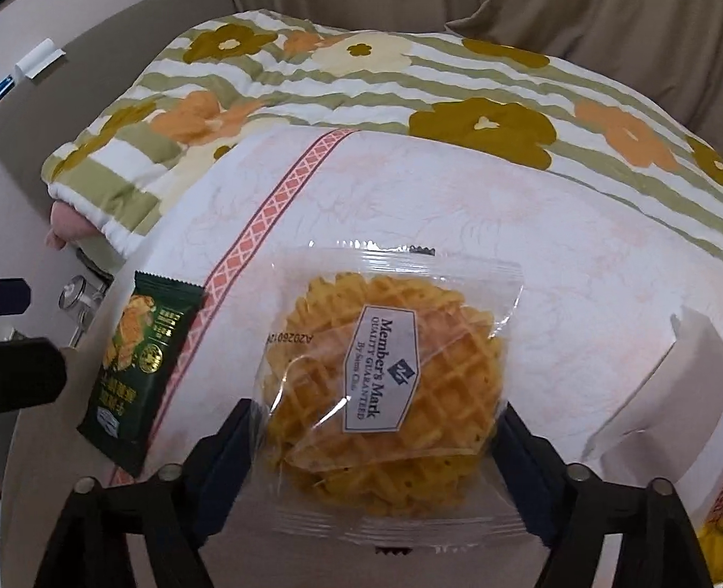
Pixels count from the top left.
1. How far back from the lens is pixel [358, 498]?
Roughly 8.8 cm.
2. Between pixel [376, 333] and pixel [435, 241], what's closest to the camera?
Pixel [376, 333].
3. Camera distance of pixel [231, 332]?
Roughly 14.1 cm.
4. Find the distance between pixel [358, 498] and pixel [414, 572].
Roughly 3.9 cm.
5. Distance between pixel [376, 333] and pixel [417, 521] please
Roughly 6.6 cm.
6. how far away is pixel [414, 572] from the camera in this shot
Roughly 8.4 cm.
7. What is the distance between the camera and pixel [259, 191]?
Roughly 19.1 cm.
